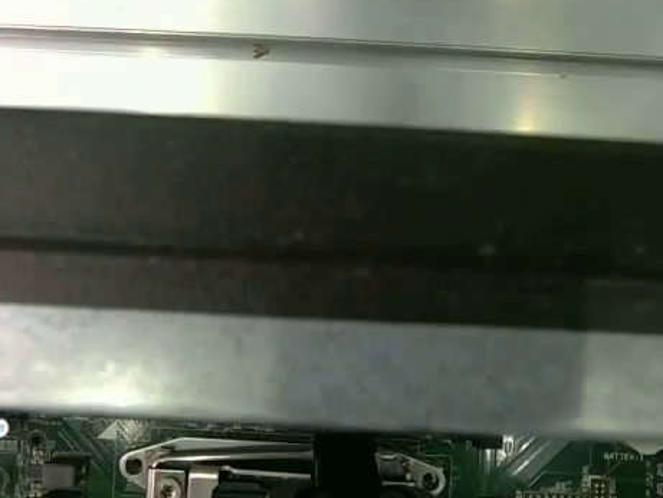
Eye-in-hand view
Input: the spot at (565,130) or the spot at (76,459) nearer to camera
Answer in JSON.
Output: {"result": "spot at (76,459)"}
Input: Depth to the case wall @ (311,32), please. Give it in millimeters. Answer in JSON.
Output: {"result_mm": 214}
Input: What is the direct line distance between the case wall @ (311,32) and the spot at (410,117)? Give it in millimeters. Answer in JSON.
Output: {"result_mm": 50}
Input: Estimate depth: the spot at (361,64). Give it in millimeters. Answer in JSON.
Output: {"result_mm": 218}
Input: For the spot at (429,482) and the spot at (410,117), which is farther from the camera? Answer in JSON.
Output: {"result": "spot at (410,117)"}
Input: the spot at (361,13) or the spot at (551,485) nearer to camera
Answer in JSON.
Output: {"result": "spot at (551,485)"}
